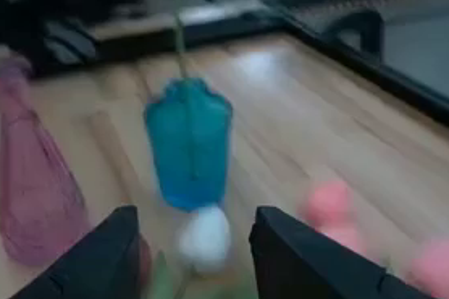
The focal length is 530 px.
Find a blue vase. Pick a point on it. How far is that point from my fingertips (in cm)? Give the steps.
Where the fingertips would meet: pixel (202, 227), depth ≈ 10.9 cm
Blue vase: pixel (188, 118), depth ≈ 38.5 cm
Ahead = object depth − fingertip depth = 38.5 − 10.9 = 27.6 cm
Right of the fingertips ≈ 1.6 cm
Down from the fingertips ≈ -3.3 cm
Straight-line distance = √(ahead² + right² + down²) = √(27.6² + 1.6² + (-3.3)²) = 27.8 cm
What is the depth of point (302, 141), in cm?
49.6
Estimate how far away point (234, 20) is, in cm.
78.8
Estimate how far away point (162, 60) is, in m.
0.714
